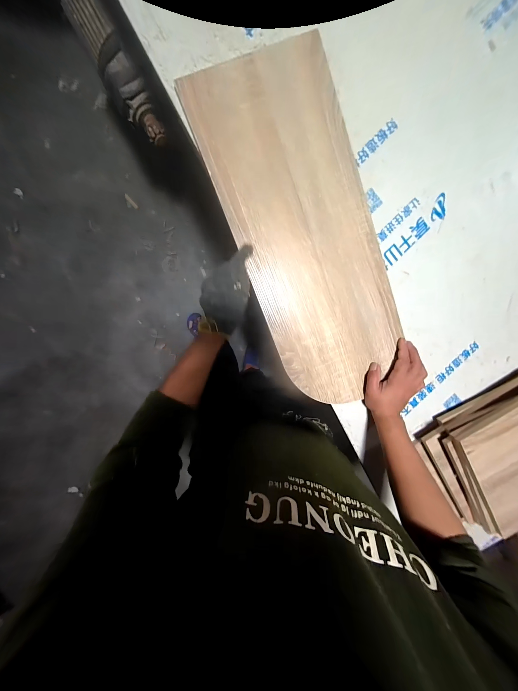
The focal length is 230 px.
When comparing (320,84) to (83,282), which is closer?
(320,84)

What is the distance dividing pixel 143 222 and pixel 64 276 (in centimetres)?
52.1

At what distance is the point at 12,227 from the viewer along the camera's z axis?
105.8 centimetres

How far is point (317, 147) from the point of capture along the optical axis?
0.365 m

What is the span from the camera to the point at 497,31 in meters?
0.377

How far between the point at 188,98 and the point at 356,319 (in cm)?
44.0

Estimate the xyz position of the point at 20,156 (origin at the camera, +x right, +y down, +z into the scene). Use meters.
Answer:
(-1.098, -0.870, 1.040)

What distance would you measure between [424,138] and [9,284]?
5.458 ft

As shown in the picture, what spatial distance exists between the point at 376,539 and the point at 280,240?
40.3cm

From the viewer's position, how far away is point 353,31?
1.228 ft

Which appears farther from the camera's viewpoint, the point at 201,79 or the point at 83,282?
the point at 83,282

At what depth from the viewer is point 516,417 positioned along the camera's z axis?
1.292ft

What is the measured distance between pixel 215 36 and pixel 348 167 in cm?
28.3

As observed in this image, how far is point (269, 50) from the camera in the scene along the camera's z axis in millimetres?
345

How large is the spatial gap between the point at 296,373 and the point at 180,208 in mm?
1093

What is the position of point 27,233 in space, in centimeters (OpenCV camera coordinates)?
(-111.6, -54.2, 109.2)

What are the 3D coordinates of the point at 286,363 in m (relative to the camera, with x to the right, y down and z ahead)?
(0.050, 0.033, 0.414)

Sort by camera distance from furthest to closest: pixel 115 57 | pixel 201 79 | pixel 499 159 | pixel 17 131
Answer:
1. pixel 17 131
2. pixel 115 57
3. pixel 499 159
4. pixel 201 79

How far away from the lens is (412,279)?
42.6cm

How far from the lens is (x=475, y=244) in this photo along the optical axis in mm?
424

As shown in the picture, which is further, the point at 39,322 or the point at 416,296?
the point at 39,322

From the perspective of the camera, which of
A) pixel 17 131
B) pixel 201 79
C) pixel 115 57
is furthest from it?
pixel 17 131

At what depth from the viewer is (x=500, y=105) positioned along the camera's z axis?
1.289 feet
